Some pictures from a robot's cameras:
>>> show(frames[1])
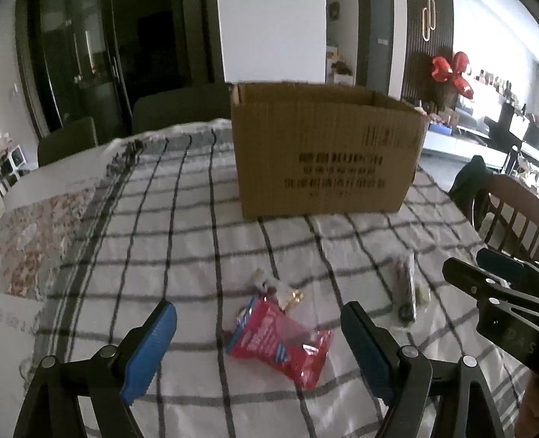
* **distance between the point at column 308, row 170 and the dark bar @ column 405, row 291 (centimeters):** 17
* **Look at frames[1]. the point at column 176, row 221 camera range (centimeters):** 31
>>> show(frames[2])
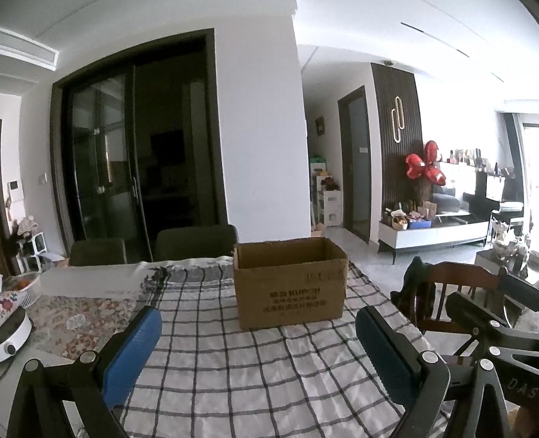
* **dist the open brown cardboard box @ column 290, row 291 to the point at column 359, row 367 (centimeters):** 21
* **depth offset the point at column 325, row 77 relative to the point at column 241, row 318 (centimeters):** 243
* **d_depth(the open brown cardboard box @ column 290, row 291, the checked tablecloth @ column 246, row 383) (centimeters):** 13
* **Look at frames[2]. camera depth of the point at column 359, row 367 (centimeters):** 33
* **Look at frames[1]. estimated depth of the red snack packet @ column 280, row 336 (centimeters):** 17
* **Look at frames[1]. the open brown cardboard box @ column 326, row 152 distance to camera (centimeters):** 25
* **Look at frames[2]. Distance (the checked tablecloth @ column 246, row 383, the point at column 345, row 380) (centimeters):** 17
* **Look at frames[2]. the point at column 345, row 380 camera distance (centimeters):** 31
